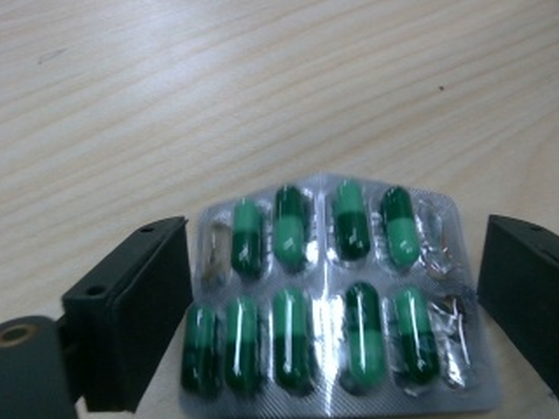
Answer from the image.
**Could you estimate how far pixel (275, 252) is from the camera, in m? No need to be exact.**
Estimated at 0.10 m.

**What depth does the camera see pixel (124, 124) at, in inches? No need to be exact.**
The depth is 6 in.

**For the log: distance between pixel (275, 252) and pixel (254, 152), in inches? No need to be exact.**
The distance is about 2 in.

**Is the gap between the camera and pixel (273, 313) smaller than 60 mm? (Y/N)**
N

